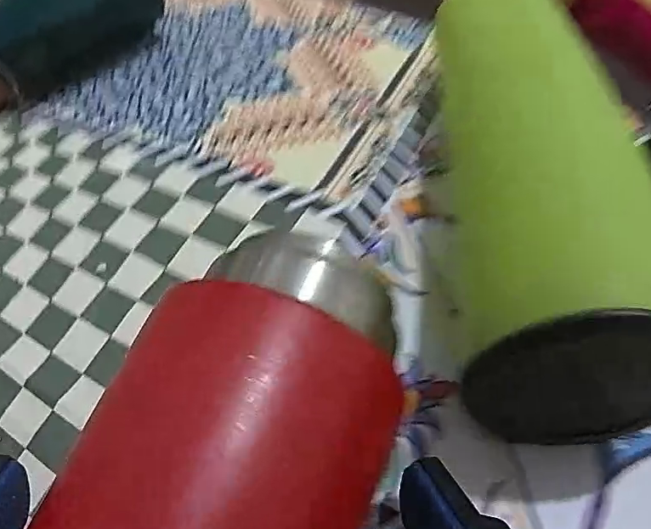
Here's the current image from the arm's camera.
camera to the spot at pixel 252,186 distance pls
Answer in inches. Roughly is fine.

7

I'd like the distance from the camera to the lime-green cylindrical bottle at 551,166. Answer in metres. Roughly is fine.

0.11

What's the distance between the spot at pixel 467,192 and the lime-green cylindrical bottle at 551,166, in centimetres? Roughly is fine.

3

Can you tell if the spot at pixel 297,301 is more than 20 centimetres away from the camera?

no

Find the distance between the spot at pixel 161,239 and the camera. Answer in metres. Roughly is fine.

0.17

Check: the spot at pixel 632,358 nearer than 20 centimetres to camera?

yes

